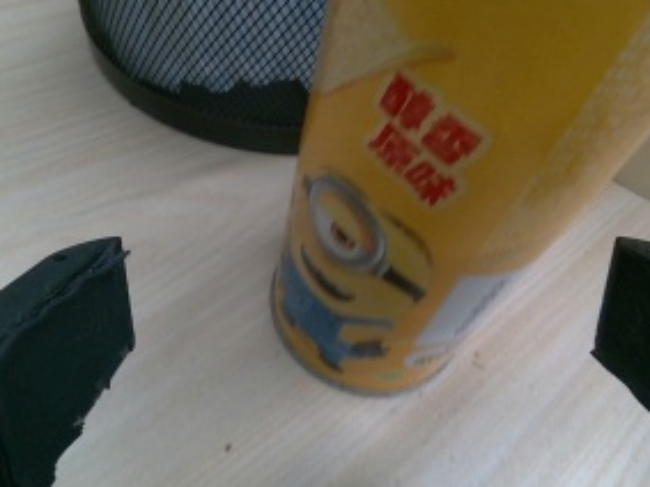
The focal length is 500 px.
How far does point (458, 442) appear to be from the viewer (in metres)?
0.159

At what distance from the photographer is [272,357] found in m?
0.166

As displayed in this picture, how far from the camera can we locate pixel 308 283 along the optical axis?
13.5 centimetres

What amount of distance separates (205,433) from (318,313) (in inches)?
2.00

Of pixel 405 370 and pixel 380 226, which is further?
pixel 405 370

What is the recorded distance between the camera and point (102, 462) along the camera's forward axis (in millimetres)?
140

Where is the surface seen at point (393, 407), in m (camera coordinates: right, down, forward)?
(0.022, 0.053, 0.163)

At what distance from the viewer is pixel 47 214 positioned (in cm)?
18.1

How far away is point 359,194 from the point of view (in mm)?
103

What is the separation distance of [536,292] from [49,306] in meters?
0.180

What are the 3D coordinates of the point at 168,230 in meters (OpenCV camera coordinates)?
(-0.059, -0.005, 0.187)

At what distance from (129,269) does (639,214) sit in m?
0.230

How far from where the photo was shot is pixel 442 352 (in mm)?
146

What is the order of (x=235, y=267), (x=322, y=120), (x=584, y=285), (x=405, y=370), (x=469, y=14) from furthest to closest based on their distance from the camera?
(x=584, y=285) → (x=235, y=267) → (x=405, y=370) → (x=322, y=120) → (x=469, y=14)

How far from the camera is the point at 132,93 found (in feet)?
0.681

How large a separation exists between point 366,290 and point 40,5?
0.800ft

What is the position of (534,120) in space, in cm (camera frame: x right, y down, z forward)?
(3.2, -1.9, 7.7)

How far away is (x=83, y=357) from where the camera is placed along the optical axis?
0.251 feet

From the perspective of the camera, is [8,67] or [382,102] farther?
[8,67]

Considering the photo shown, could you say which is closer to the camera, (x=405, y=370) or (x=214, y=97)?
(x=405, y=370)

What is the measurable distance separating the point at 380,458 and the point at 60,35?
239 millimetres

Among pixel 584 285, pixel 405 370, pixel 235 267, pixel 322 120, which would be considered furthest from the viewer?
pixel 584 285

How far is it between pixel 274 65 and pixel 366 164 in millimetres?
103
